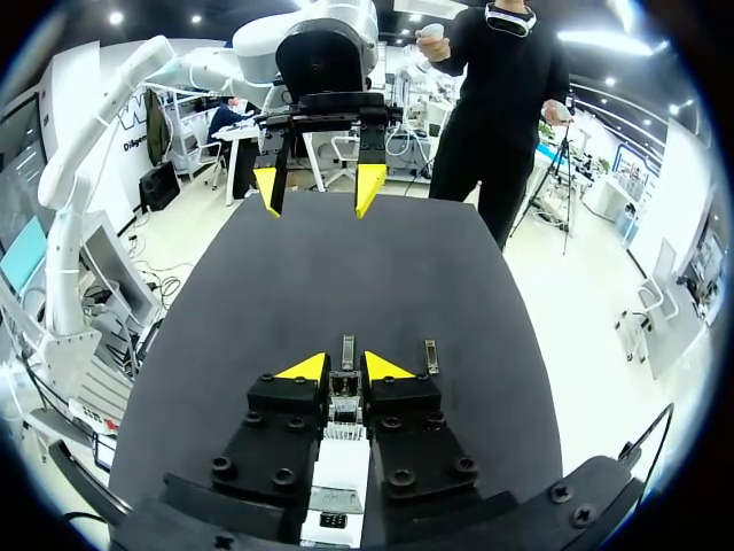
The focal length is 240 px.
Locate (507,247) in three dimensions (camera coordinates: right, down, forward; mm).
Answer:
(1292, -174, 1740)

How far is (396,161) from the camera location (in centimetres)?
224.8

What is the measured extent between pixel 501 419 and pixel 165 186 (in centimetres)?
352.0

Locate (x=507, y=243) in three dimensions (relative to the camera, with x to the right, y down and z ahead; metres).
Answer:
(1.318, -0.207, 1.774)

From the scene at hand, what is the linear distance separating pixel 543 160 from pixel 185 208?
3.67 meters

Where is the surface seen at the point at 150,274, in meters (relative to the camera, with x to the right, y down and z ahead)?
(-1.659, 0.056, 1.476)

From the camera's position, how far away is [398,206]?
601 mm

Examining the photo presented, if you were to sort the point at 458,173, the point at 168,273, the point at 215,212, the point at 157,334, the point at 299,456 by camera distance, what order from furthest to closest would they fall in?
the point at 215,212
the point at 168,273
the point at 458,173
the point at 157,334
the point at 299,456

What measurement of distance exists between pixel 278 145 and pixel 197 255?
1.87 m

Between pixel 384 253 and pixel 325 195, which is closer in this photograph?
pixel 384 253

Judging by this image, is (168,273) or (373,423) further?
(168,273)

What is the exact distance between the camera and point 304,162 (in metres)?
2.79

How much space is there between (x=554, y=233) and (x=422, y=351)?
268.0cm

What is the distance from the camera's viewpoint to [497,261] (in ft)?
1.49

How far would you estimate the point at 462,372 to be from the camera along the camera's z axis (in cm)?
29.4

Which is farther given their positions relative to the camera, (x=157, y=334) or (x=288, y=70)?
(x=157, y=334)

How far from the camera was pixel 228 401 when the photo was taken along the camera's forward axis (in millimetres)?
262

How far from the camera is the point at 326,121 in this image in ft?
0.62

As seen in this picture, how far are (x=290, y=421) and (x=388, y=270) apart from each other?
38.6 centimetres

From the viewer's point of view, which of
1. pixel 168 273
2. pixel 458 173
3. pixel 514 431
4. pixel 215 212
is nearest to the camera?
pixel 514 431

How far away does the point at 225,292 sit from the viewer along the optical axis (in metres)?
0.40

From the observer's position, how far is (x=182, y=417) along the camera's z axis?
0.755 feet

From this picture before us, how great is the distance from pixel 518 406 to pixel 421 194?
7.564 ft
